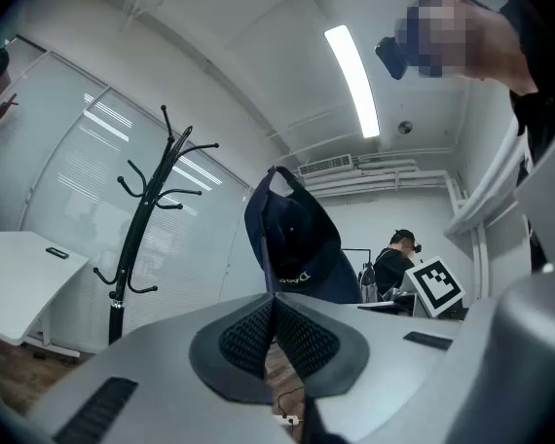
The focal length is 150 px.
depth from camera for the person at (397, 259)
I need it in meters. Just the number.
0.8
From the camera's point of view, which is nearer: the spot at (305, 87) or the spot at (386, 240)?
spot at (305, 87)
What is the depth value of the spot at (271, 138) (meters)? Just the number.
2.4
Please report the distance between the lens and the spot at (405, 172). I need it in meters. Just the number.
1.6
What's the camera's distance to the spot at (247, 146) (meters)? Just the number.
2.0
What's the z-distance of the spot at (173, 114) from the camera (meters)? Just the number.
1.2
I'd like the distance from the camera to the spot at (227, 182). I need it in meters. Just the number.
1.8
